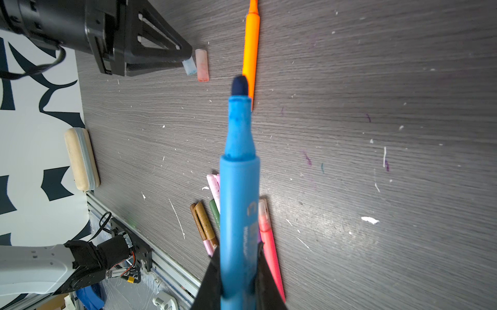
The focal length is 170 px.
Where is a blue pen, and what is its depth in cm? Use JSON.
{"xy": [240, 163], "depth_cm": 5.6}
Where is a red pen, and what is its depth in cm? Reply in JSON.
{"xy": [264, 222], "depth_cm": 21.3}
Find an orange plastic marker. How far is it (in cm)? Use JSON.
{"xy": [252, 24], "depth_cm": 18.5}
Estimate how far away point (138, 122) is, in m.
0.362
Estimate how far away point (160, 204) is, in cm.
36.4
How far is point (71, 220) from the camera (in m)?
0.611
